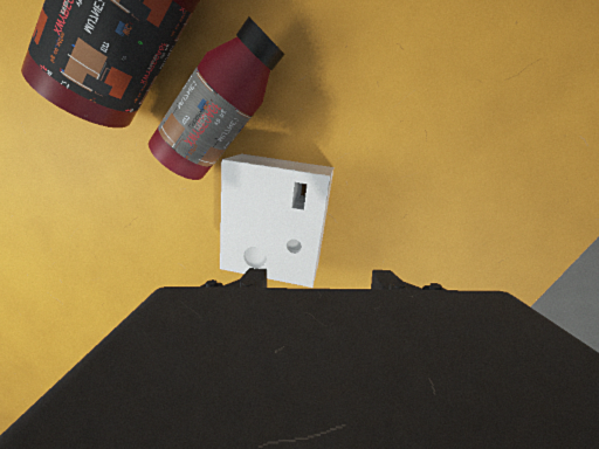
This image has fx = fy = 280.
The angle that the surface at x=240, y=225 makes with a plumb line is 90°.
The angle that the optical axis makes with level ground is 68°.
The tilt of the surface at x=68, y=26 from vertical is 84°.
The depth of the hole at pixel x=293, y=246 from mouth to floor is 0.2 in.
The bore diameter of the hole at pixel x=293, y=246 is 0.5 in.
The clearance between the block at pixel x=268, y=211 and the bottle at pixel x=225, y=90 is 0.3 in.
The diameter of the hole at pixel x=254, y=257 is 0.7 in.
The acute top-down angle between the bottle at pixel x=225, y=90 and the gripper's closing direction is 47°.
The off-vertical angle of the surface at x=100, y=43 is 56°.
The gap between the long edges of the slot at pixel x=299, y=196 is 0.4 in.
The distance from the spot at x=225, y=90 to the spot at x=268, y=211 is 3.3 in.
